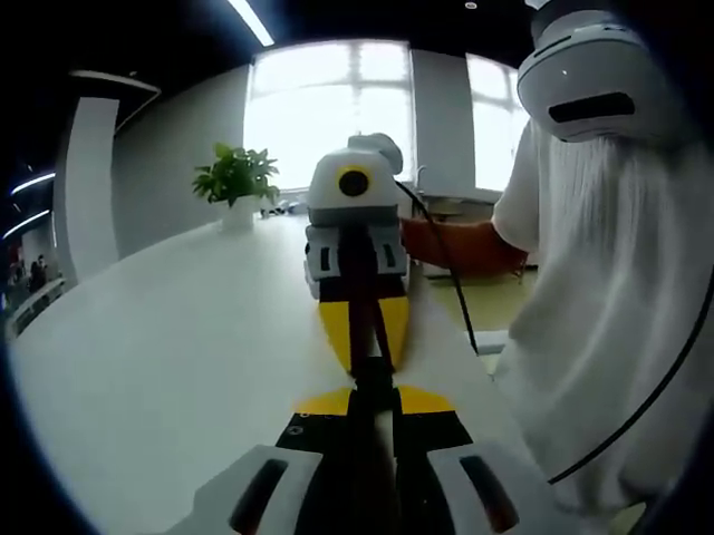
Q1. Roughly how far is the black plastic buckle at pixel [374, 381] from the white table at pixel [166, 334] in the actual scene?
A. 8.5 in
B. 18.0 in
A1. A

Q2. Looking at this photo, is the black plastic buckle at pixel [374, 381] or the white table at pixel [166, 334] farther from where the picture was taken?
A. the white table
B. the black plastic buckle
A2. A

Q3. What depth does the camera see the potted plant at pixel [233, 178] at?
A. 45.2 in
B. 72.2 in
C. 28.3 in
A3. C

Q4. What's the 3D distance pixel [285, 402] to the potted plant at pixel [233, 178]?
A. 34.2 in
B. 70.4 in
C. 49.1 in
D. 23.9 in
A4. A

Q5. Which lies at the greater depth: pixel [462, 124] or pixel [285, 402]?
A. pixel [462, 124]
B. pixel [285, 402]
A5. A

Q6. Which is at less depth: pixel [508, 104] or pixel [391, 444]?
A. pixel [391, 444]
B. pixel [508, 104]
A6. A

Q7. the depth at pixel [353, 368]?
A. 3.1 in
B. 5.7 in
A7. B

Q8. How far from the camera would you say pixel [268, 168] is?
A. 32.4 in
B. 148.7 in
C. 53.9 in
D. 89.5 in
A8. A

